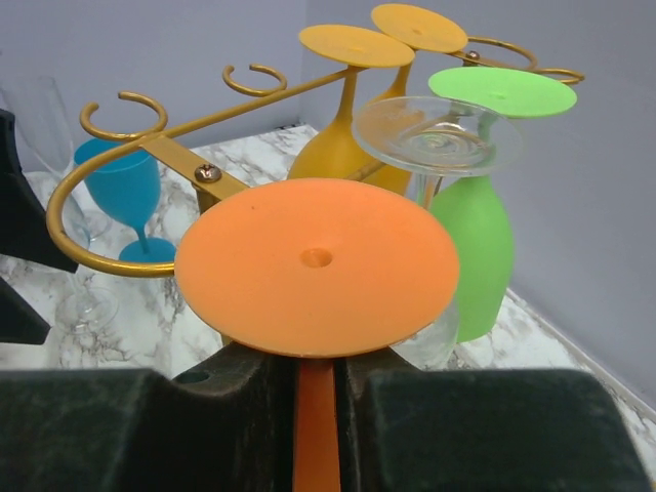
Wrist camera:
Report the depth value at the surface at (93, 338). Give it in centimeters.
45.6cm, roughly.
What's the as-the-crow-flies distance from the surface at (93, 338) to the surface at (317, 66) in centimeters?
I get 64.0cm.
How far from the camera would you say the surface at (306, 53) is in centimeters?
Roughly 82.6cm from the viewpoint.
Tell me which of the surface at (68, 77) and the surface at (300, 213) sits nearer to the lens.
The surface at (300, 213).
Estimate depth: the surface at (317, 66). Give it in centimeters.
Depth: 81.1cm.
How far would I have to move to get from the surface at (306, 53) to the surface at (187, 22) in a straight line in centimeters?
About 25.0cm, straight-line.
